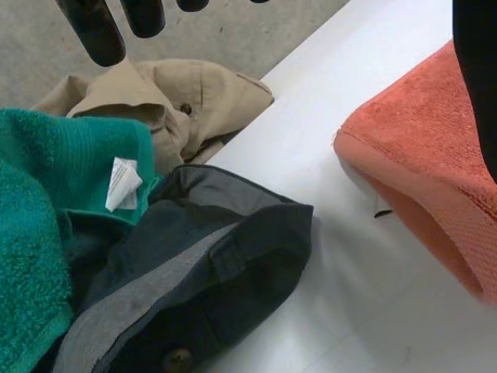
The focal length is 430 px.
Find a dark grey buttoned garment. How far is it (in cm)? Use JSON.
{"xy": [186, 266], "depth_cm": 18.5}
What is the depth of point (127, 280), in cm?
20.1
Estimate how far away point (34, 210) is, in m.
0.23
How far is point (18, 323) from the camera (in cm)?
17.7
